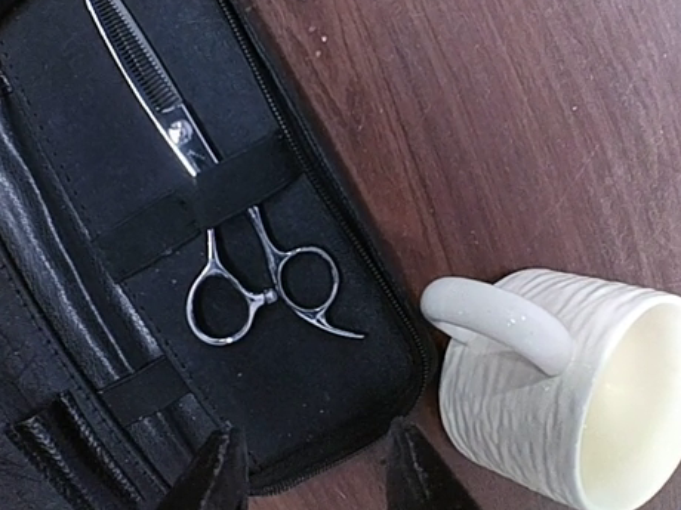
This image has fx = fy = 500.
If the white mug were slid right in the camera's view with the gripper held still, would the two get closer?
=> no
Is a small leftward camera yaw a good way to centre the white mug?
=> no
